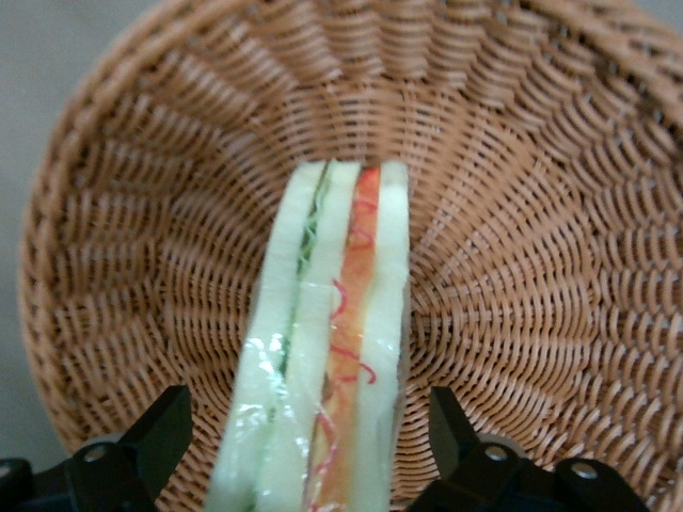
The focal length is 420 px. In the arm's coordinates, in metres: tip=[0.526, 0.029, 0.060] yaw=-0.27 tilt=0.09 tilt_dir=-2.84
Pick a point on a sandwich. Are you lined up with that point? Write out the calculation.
Sandwich: pixel (332, 352)
Where the gripper would land: (313, 393)
Error right in the picture: about 0.011 m
Error up in the picture: about 0.031 m
Picture right, in the arm's axes = (cos(yaw), sin(yaw)) = (cos(-0.27), sin(-0.27)) = (0.964, -0.267)
Picture up, in the arm's axes = (-sin(yaw), cos(yaw)) = (0.267, 0.964)
Move = error right * picture right + error up * picture up = 0.011 * (0.964, -0.267) + 0.031 * (0.267, 0.964) = (0.019, 0.027) m
Target = tip + move = (0.526, 0.029) + (0.019, 0.027) = (0.545, 0.056) m
Distance to move = sqrt(0.019^2 + 0.027^2) = 0.033 m
Lined up (within 0.02 m)? 0.033 >= 0.02, so no
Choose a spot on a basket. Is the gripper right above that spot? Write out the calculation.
Basket: pixel (512, 213)
Where the gripper would land: (313, 393)
Error right in the picture: about 0.085 m
Error up in the picture: about 0.067 m
Picture right, in the arm's axes = (cos(yaw), sin(yaw)) = (cos(-0.27), sin(-0.27)) = (0.964, -0.267)
Picture up, in the arm's axes = (-sin(yaw), cos(yaw)) = (0.267, 0.964)
Move = error right * picture right + error up * picture up = 0.085 * (0.964, -0.267) + 0.067 * (0.267, 0.964) = (0.100, 0.042) m
Target = tip + move = (0.526, 0.029) + (0.100, 0.042) = (0.626, 0.071) m
Distance to move = sqrt(0.100^2 + 0.042^2) = 0.108 m
Lined up (within 0.02 m)? 0.108 >= 0.02, so no
